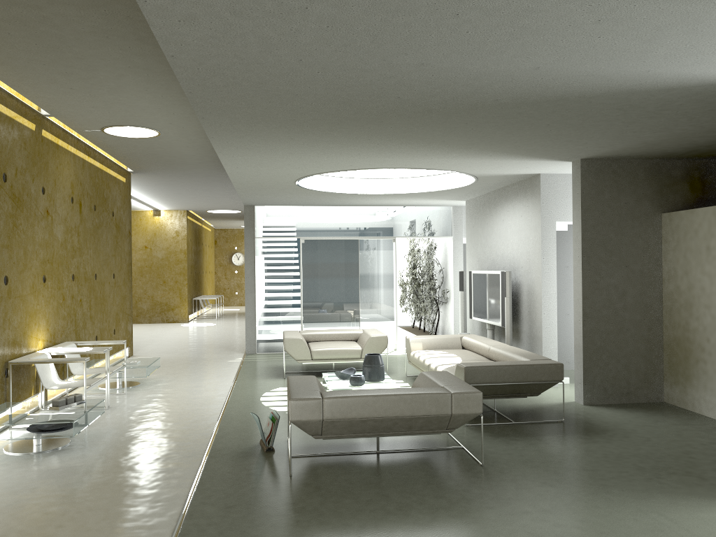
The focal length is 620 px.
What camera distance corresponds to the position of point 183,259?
18093 millimetres

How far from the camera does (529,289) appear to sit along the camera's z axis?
26.9 feet

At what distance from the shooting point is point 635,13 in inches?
114

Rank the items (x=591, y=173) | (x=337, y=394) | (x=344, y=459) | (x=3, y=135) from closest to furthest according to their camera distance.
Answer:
(x=337, y=394), (x=344, y=459), (x=3, y=135), (x=591, y=173)

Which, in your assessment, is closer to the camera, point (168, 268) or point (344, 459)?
point (344, 459)

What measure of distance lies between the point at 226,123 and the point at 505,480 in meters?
3.45

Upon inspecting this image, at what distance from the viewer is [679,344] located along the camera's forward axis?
6.62m

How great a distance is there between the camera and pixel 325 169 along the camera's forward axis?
7.33 meters

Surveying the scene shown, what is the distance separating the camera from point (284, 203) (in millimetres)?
10973

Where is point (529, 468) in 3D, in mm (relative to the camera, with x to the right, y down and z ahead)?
(1295, 1511, 4676)

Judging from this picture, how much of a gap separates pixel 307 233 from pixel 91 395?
4.97m

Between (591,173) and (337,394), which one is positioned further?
(591,173)

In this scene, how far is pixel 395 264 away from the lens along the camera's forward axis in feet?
38.0

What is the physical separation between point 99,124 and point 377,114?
4286 millimetres

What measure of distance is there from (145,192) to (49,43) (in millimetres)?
9530

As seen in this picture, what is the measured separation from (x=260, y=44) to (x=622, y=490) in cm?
366

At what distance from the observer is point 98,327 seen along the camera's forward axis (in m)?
9.09

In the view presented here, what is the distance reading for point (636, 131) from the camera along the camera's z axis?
5.45 m

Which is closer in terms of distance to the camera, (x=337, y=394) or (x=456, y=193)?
(x=337, y=394)

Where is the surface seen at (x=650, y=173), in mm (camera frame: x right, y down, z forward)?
(3257, -1054, 6901)

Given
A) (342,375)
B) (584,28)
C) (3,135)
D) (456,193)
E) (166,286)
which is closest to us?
(584,28)

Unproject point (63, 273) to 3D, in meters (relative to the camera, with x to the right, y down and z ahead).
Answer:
(-3.63, 0.06, 7.67)

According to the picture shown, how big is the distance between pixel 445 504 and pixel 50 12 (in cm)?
422
